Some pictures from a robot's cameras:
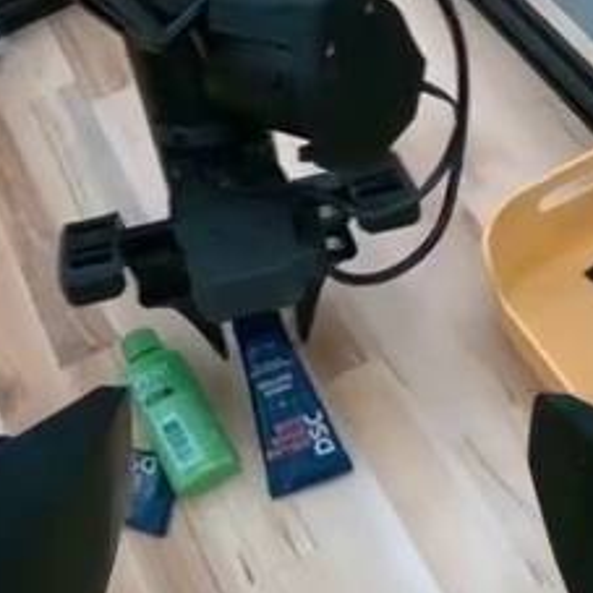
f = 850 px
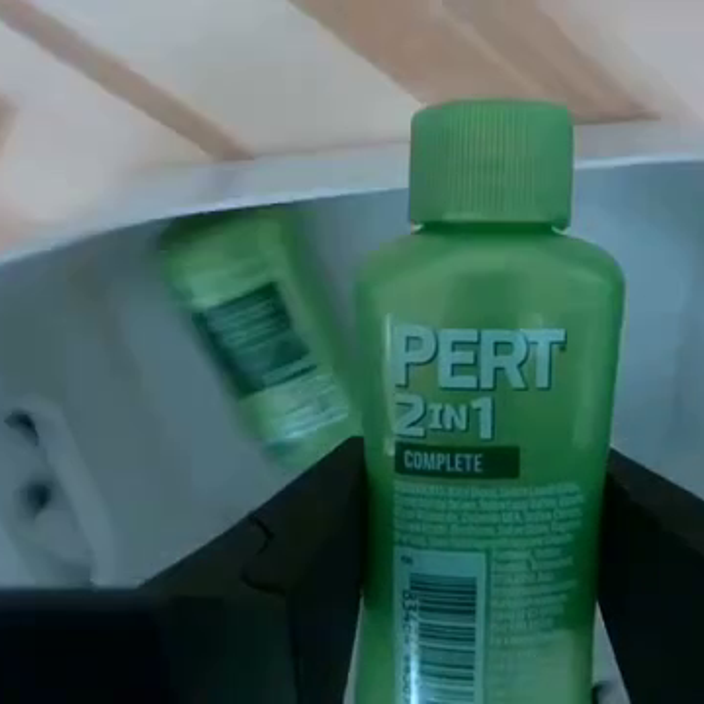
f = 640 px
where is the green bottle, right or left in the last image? right
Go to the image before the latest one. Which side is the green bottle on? left
